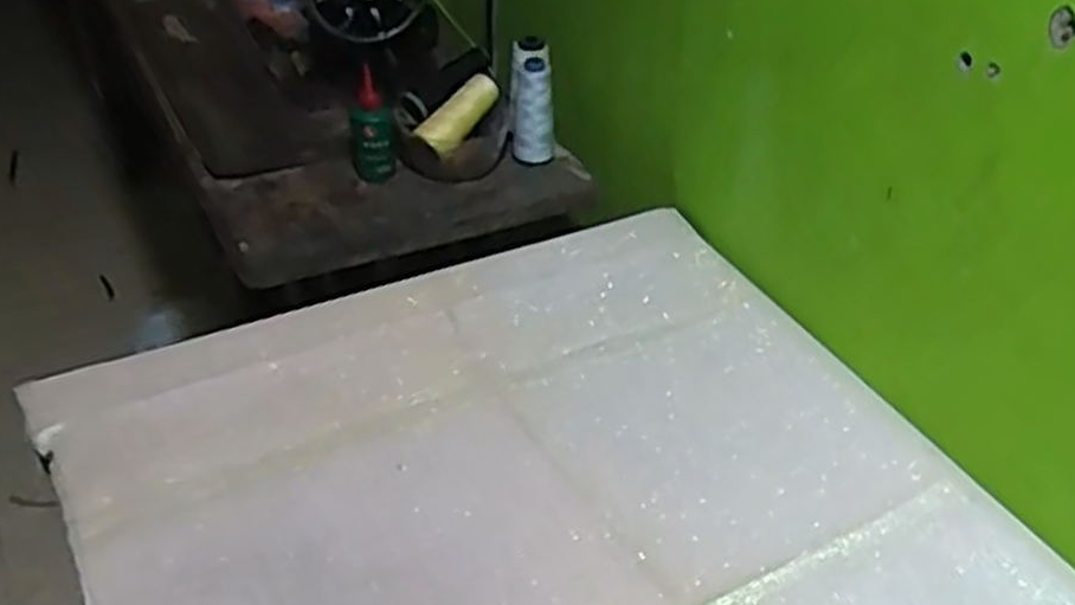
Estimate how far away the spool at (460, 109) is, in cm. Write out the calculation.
Edges: (427, 145), (495, 83)
Real size ≈ 9.9 cm
Size in pixels = √((495 - 427)² + (145 - 83)²) = 92 px
Focal length ≈ 950 px
Depth = focal length · real size / size in pixels = 950 · 9.9 / 92 = 102.2 cm
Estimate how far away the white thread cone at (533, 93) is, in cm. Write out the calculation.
Edges: (529, 36), (534, 166)
Real size ≈ 14.4 cm
Size in pixels = √((534 - 529)² + (166 - 36)²) = 130 px
Depth = focal length · real size / size in pixels = 950 · 14.4 / 130 = 105.2 cm
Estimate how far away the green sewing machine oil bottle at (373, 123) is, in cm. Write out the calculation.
Edges: (362, 64), (379, 183)
Real size ≈ 12.6 cm
Size in pixels = √((379 - 362)² + (183 - 64)²) = 120 px
Depth = focal length · real size / size in pixels = 950 · 12.6 / 120 = 99.8 cm
